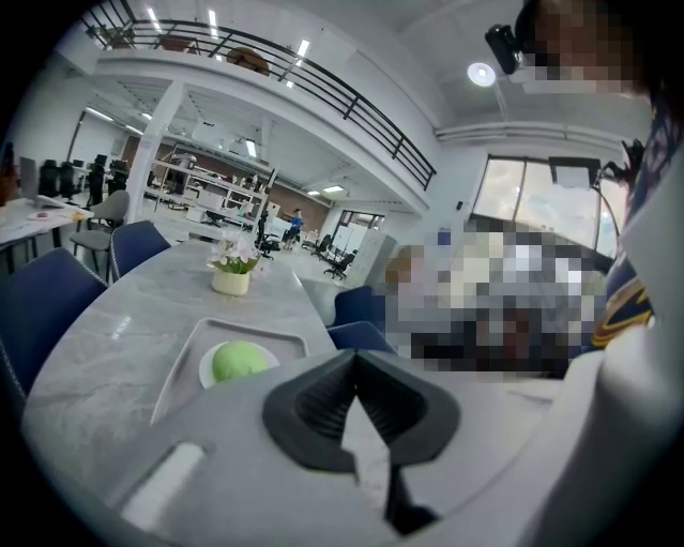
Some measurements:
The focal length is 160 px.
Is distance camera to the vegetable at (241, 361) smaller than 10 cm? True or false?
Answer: False.
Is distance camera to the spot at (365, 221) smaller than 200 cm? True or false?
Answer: False.
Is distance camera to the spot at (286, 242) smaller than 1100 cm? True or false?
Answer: True.
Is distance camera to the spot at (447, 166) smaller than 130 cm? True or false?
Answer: False.
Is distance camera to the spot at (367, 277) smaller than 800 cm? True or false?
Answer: True.
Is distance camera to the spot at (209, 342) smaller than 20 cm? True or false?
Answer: False.
